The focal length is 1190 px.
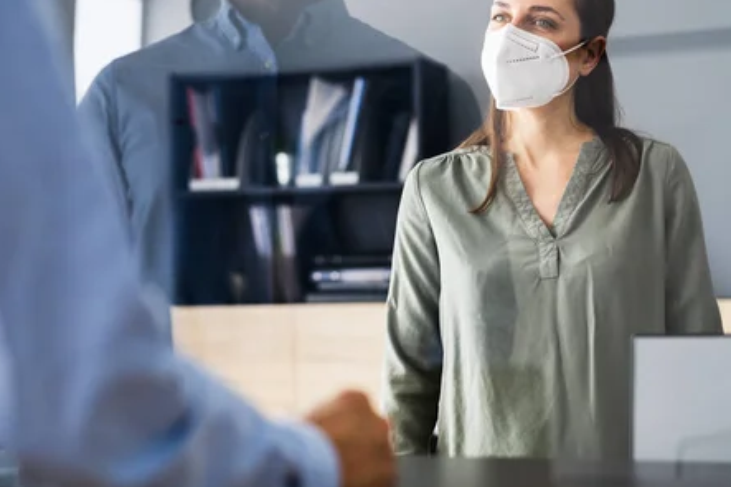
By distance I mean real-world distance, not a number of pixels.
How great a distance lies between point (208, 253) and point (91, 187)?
4.32 feet

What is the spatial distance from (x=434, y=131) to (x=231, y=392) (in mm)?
1061

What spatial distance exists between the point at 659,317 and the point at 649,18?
41 centimetres

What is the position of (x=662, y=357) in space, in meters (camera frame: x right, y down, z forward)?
(0.35, 0.13, 1.41)

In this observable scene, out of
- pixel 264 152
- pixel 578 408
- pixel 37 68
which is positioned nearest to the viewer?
pixel 37 68

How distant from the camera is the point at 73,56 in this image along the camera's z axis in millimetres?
1911

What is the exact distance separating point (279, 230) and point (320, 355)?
0.23 meters

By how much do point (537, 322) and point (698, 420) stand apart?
1.12 feet

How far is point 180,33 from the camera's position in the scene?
1903 mm

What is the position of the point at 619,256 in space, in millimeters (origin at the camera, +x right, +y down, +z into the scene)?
(329, 17, 1551)

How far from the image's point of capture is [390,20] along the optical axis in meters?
1.77

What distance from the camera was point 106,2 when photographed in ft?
6.36

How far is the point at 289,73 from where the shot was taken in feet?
6.05

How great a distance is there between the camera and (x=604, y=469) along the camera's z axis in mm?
1176

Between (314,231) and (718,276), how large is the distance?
0.60 m

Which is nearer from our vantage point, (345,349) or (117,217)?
(117,217)

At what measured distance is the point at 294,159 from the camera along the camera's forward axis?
1833 millimetres

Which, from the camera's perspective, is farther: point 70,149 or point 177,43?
point 177,43

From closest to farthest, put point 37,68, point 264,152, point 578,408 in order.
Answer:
point 37,68
point 578,408
point 264,152

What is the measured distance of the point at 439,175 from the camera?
169 cm

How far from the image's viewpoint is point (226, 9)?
190 cm

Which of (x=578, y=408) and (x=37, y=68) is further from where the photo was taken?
(x=578, y=408)

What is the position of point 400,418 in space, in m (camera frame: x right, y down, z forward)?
(0.05, 0.24, 1.65)
